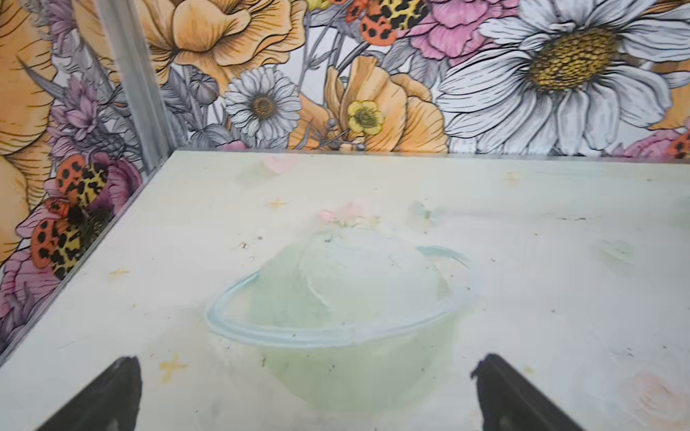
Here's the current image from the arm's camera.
What's the depth of point (246, 317) in this frame? I need it in cm. Tell me briefly. -> I'd say 33.9 cm.
Give an estimate of the distance between point (246, 317) and the bench seen at (575, 310). I need it in cm. Tell me briefly. -> About 31.4 cm, straight-line.
What's the camera's distance to the bench seen at (575, 310)? I need it in cm. Tell me briefly. -> 35.9 cm from the camera.
